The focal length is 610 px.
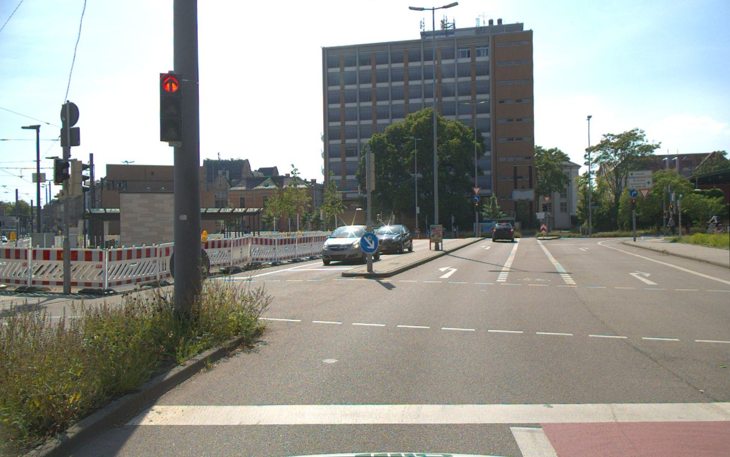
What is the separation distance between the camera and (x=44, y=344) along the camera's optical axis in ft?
15.4

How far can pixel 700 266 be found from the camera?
2240 cm

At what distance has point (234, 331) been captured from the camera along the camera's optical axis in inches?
310

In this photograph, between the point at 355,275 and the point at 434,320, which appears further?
the point at 355,275

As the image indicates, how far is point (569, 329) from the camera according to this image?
908cm

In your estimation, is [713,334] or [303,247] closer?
[713,334]

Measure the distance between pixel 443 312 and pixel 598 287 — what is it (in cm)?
608

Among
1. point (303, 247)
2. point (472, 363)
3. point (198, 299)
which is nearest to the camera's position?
point (472, 363)

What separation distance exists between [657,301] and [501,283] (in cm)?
428

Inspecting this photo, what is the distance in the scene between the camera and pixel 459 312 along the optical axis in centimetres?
1082

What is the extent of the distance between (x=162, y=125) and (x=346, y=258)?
16.4 meters

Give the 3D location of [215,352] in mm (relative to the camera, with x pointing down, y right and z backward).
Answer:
(1339, -1712, -6766)

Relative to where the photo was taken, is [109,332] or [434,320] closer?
[109,332]

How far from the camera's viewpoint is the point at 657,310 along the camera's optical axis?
11.1 meters

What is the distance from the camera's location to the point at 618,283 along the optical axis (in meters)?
15.9

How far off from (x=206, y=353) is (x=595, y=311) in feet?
23.4

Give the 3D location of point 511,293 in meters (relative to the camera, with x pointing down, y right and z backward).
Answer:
(1.46, 3.17, -13.80)

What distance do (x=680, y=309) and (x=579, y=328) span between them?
3.22 metres

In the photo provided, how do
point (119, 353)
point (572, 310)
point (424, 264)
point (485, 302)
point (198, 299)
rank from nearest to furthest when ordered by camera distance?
point (119, 353) < point (198, 299) < point (572, 310) < point (485, 302) < point (424, 264)

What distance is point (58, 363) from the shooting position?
4638 mm

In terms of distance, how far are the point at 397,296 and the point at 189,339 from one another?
6428mm

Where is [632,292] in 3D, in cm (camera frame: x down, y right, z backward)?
(147, 596, -1397)

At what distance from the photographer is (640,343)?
8154 millimetres
